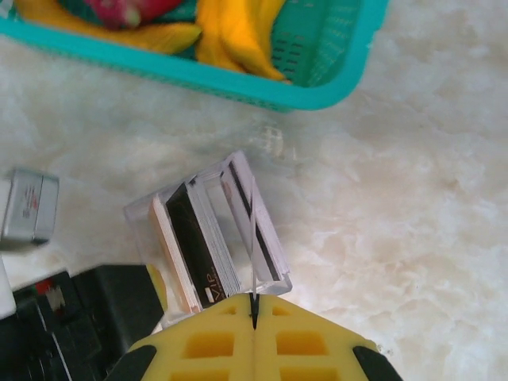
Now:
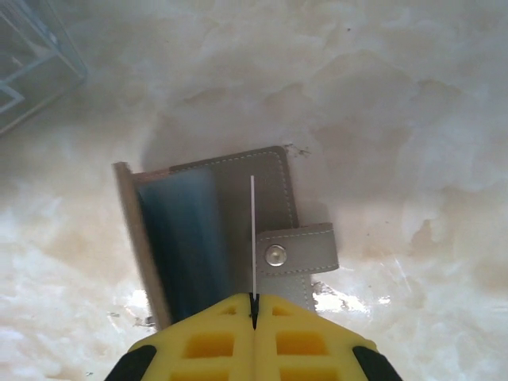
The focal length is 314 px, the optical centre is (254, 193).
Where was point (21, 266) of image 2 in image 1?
out of view
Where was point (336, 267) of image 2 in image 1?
out of view
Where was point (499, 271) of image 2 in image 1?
out of view
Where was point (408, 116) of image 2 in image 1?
[449, 338]
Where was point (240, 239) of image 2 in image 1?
out of view
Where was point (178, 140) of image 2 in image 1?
hidden
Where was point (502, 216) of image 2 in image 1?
out of view
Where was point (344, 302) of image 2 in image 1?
out of view
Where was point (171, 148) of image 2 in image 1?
hidden
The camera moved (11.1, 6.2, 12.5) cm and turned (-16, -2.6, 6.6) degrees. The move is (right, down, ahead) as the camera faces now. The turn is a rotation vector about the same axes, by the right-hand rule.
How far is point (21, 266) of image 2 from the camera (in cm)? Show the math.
In image 1: out of view, so can't triangulate
Depth by eye ≈ 17.6 cm
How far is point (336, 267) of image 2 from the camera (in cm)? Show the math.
In image 1: out of view, so can't triangulate
Depth by eye ≈ 13.4 cm
